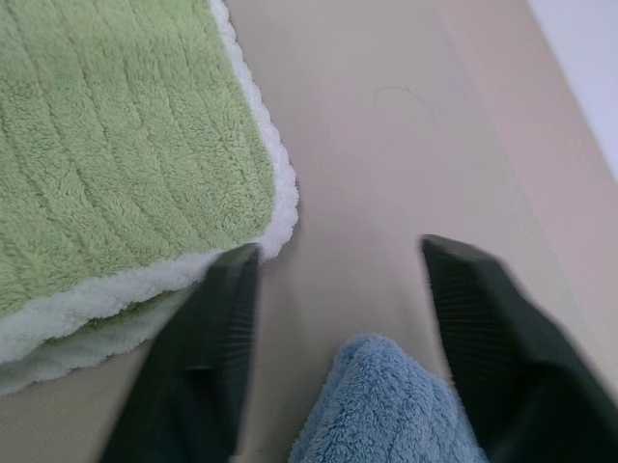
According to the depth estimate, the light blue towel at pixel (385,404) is 115 millimetres from the camera.
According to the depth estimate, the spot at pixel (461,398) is 78 millimetres from the camera.
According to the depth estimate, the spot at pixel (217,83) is 146 millimetres from the camera.
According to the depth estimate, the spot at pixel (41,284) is 96 millimetres from the camera.
